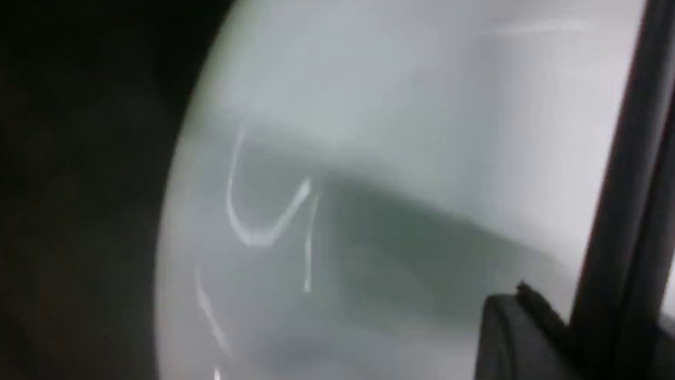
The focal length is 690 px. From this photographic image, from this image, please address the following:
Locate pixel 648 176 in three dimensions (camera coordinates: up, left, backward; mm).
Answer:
(2, -39, -89)

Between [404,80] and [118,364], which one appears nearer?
[404,80]

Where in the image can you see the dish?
(418, 73)

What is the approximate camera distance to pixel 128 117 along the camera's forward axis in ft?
0.431

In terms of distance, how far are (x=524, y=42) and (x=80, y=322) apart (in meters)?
0.109

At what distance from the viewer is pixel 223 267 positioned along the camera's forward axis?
120mm

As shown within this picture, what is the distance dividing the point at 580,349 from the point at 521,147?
3.6cm

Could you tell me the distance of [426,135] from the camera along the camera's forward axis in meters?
0.117

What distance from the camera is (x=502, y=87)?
113 millimetres

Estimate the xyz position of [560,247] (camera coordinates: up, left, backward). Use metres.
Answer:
(-0.010, -0.040, -0.126)

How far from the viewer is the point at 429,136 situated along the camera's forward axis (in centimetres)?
11.8

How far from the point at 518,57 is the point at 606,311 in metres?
0.041

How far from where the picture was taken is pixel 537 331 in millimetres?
99

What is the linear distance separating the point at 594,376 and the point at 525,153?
0.127 ft

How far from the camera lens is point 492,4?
0.106m

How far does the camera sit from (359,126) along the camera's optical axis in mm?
115
